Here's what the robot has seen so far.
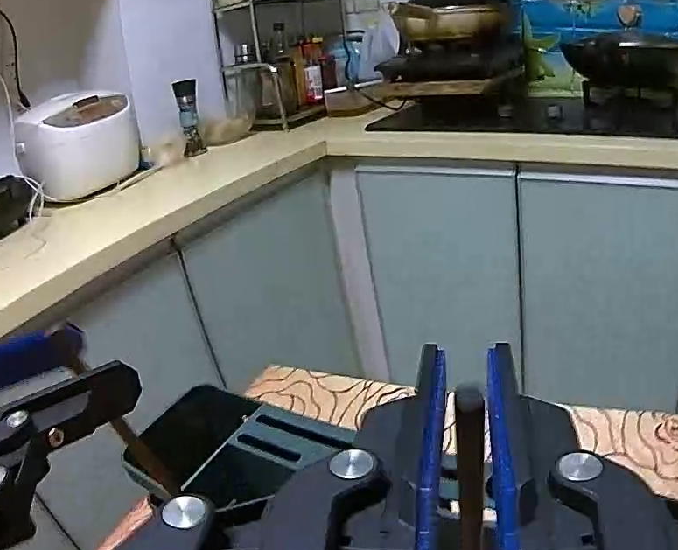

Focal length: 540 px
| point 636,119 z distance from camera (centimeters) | 97.2 |
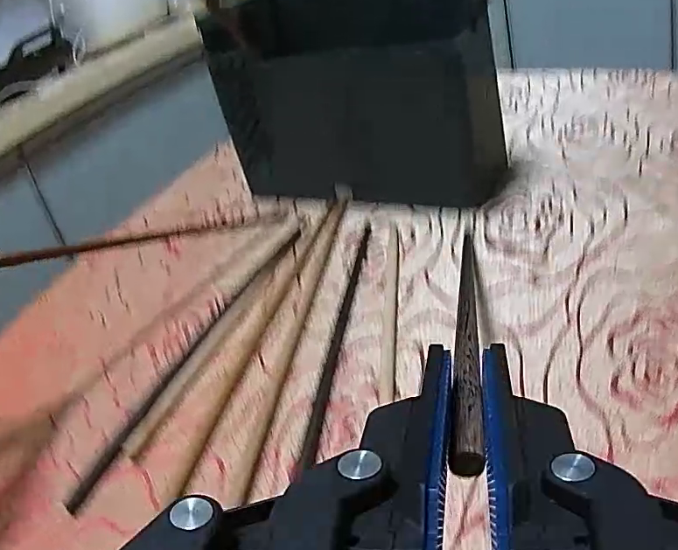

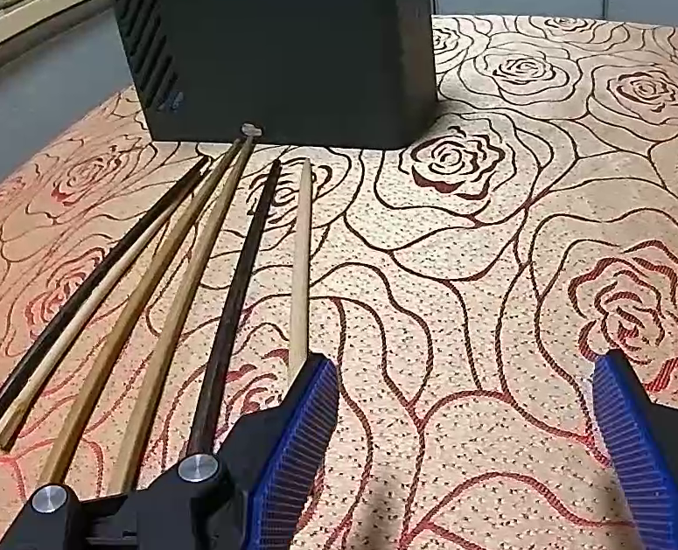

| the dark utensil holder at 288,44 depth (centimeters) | 28.4 |
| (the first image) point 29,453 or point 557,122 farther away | point 557,122 |
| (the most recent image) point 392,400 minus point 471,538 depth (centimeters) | 4.2 |
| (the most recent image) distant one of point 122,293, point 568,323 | point 122,293 |
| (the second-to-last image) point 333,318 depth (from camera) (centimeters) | 29.9 |
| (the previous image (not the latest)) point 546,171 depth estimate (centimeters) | 36.5 |
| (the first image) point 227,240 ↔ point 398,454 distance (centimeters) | 94.1 |
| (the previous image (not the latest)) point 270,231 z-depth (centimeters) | 40.3 |
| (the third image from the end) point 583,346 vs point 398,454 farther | point 583,346 |
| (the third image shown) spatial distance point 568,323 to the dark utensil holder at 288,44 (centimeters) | 21.3 |
